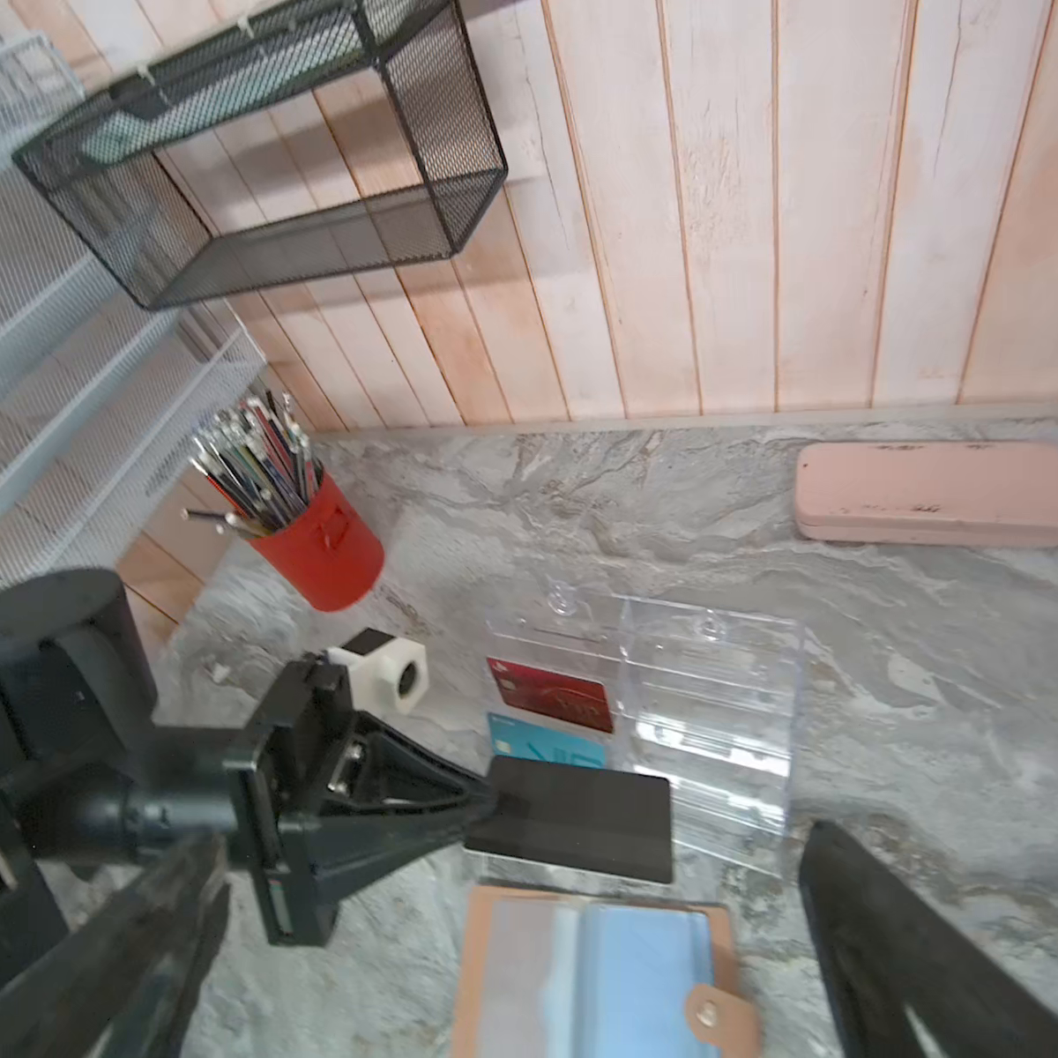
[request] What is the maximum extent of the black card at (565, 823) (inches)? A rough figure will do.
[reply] approx. 3 inches
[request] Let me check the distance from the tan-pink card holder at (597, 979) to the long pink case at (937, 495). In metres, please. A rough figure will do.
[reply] approx. 0.37 metres
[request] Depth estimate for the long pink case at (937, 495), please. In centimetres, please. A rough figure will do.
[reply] approx. 42 centimetres
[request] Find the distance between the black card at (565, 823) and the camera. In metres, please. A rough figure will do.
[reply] approx. 0.25 metres
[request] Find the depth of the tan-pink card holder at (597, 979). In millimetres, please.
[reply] approx. 340 millimetres
